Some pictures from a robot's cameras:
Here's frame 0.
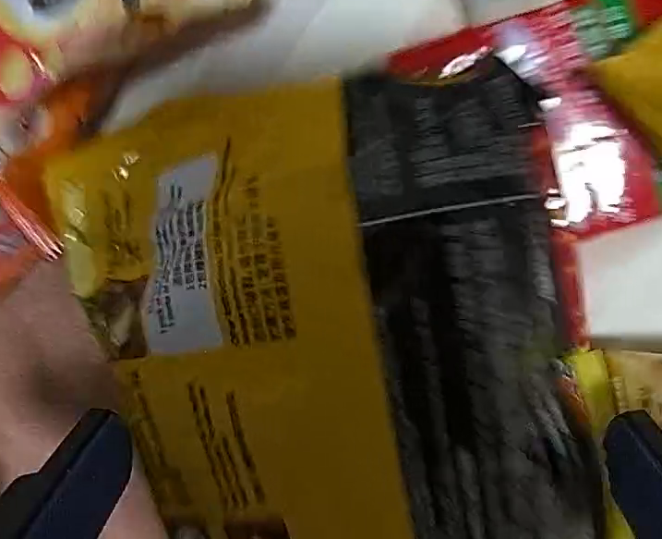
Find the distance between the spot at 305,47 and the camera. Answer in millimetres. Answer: Approximately 114 mm
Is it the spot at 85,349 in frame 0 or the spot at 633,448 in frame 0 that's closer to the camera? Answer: The spot at 633,448 in frame 0
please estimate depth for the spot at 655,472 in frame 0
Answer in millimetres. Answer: Approximately 79 mm
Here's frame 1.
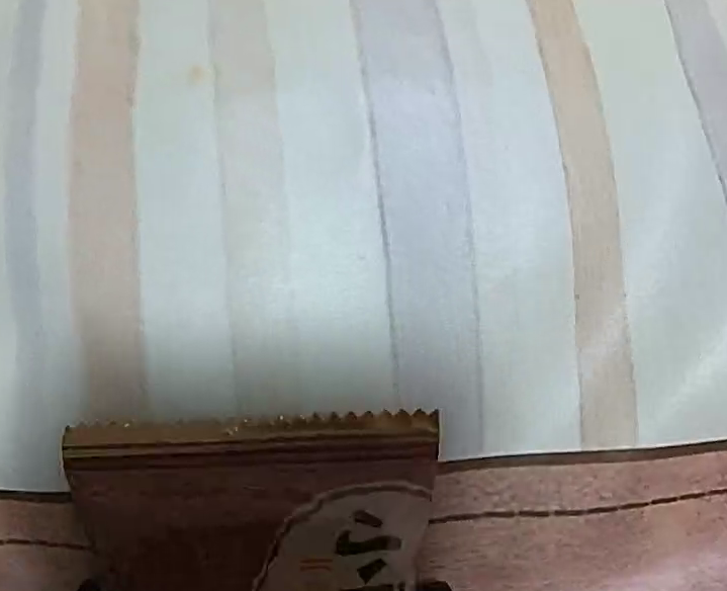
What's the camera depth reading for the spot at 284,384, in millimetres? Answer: Approximately 109 mm
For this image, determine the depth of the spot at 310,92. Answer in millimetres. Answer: Approximately 120 mm
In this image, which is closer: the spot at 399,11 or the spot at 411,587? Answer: The spot at 411,587
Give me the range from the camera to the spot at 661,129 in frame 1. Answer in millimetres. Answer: Approximately 123 mm
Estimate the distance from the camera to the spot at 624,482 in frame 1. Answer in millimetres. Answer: Approximately 112 mm
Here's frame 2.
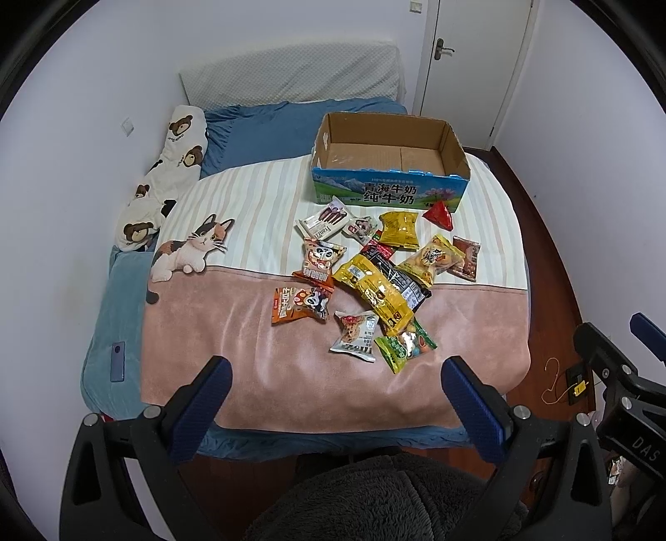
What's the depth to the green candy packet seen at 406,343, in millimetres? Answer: Approximately 394 mm
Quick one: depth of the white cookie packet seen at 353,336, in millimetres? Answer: Approximately 395 mm
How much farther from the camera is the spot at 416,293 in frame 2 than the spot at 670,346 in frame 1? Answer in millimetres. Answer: 311 mm
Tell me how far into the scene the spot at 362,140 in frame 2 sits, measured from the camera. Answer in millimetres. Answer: Approximately 588 mm
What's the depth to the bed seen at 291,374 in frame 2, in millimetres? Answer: Approximately 391 mm
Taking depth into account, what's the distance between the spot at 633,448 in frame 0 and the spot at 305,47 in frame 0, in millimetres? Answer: Approximately 102 mm
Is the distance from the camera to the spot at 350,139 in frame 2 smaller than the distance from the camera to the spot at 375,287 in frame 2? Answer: No
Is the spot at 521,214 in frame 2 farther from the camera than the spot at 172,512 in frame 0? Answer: Yes
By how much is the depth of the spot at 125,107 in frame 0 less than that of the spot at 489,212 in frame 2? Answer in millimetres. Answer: 359 mm
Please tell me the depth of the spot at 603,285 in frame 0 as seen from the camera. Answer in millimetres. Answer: Approximately 108 mm
